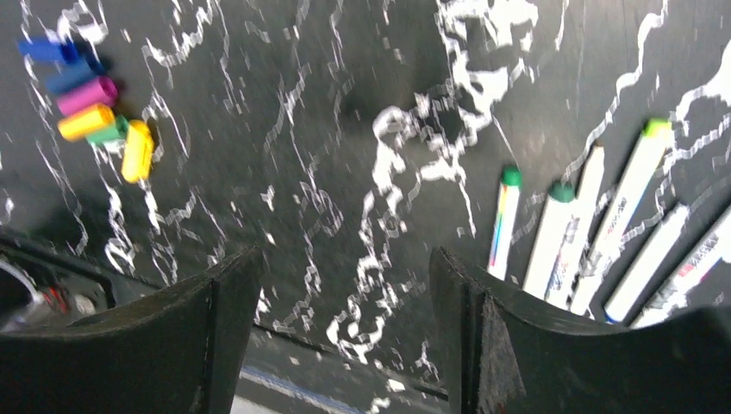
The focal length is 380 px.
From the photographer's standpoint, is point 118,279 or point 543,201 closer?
point 543,201

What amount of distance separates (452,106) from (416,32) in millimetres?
41

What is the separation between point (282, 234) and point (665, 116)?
0.752ft

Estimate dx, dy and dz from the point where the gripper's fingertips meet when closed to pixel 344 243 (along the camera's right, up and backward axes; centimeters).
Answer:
(-0.7, -0.5, -10.8)

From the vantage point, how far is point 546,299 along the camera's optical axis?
237mm

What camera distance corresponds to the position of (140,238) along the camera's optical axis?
30.4 cm

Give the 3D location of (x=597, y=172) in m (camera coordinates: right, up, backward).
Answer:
(0.119, 0.019, -0.190)

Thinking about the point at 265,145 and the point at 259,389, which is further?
the point at 259,389

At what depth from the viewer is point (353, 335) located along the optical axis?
11.98 inches

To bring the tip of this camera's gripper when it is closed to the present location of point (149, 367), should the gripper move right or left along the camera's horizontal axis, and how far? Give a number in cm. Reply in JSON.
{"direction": "left", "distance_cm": 3.3}

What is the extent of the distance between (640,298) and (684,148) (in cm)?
9.7

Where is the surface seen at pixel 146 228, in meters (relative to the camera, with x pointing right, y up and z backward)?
(-0.176, -0.014, -0.297)

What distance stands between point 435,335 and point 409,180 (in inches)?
5.11

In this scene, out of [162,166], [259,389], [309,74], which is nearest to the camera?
[309,74]

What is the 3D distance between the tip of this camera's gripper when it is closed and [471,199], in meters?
0.102

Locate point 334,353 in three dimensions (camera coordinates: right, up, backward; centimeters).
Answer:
(-2.7, -12.5, -32.7)

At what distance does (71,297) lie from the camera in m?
0.368

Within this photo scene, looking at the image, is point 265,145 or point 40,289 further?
point 40,289

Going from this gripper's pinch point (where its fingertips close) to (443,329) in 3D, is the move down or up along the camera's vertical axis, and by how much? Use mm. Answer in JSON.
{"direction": "down", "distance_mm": 25}

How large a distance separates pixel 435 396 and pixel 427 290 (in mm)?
125

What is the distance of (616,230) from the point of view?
0.200 m

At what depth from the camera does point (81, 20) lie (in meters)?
0.218

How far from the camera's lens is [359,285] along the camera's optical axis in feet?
0.901

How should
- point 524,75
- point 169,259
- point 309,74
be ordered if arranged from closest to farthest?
point 524,75 < point 309,74 < point 169,259

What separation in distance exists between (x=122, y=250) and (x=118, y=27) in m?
0.186

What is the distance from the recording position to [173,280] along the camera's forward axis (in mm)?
323

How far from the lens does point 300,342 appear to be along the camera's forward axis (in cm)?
33.1
